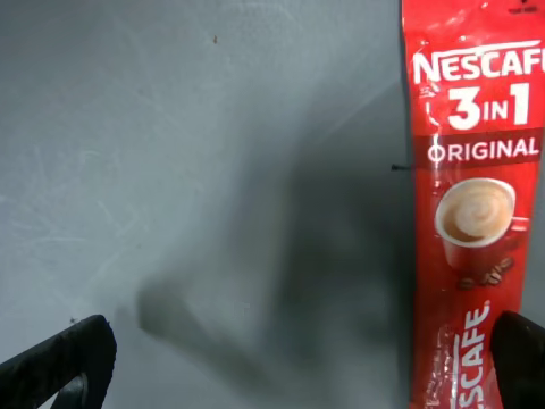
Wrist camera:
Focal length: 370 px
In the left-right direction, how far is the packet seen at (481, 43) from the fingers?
right: 0.039 m

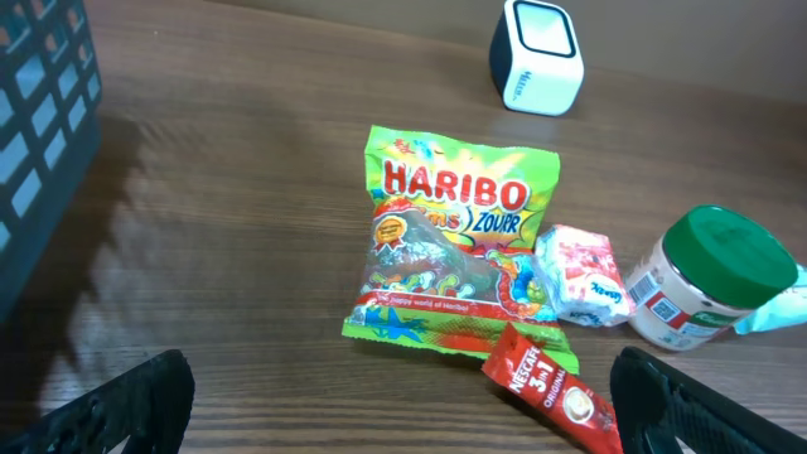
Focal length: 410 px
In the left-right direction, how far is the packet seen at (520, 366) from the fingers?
right: 0.064 m

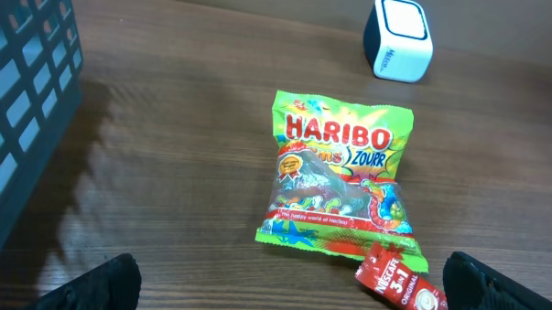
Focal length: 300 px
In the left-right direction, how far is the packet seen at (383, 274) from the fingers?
right: 0.067 m

